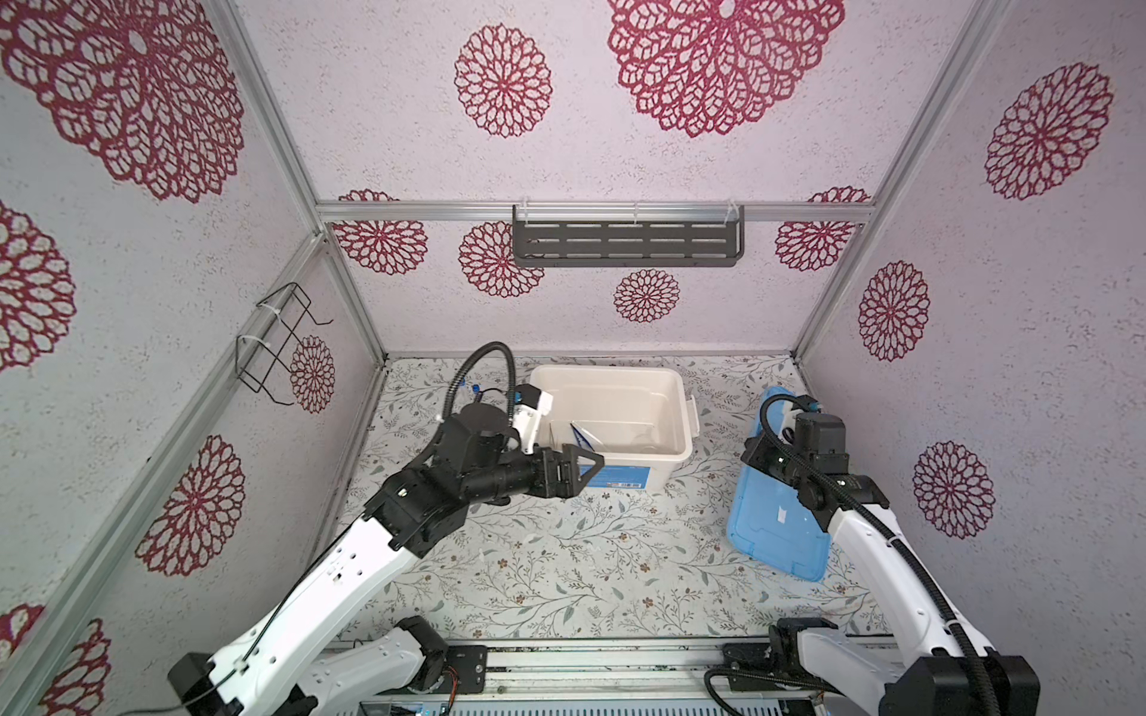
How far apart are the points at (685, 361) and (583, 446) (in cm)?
40.7
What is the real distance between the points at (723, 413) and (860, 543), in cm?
62.1
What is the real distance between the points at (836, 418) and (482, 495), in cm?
51.3
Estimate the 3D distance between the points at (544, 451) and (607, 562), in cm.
42.7
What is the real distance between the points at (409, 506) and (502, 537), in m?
0.481
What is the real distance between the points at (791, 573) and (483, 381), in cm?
82.4
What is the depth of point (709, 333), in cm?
125.5
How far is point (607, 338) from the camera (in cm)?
125.2
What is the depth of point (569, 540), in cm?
90.6
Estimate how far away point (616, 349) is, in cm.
128.2
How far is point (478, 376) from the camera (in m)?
1.190
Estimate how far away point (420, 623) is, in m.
0.684
